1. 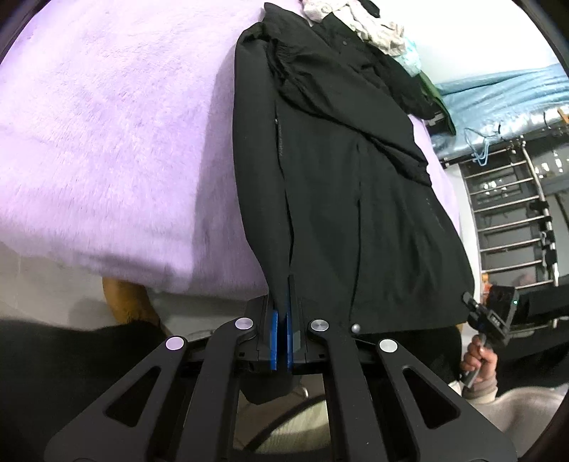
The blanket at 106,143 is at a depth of 12.6 cm.
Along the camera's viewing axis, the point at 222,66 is 20.4 cm out.
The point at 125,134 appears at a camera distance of 13.7 cm.
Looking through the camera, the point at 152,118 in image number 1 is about 15.4 cm away.
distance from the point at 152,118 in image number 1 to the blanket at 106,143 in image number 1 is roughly 4.9 cm
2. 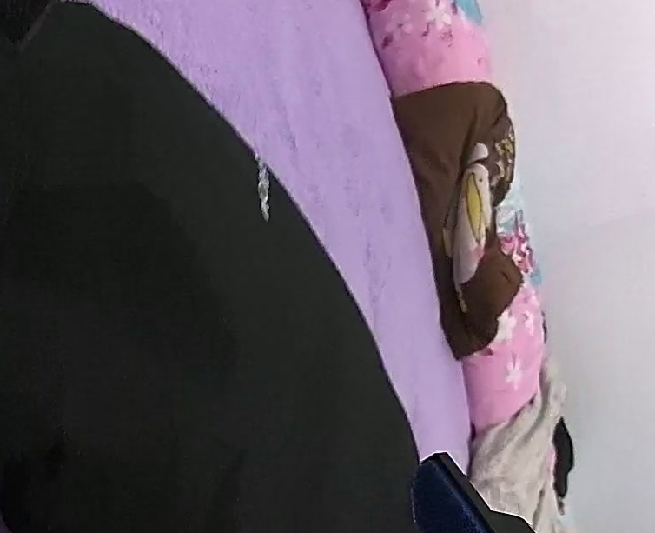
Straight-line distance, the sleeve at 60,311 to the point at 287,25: 36.5 cm.
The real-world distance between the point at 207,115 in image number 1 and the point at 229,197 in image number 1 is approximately 9.0 cm.
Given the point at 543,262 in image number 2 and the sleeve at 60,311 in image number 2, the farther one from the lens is the point at 543,262 in image number 2.
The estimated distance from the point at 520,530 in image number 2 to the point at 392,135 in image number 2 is 71.8 cm.
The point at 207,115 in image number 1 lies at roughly 18.8 cm from the camera.
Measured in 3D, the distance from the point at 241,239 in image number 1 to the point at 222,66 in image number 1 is 21.3 cm.
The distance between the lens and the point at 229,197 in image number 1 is 19.4 cm.
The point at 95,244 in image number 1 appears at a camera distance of 11.8 cm.
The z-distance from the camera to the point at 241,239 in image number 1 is 19.5 cm.
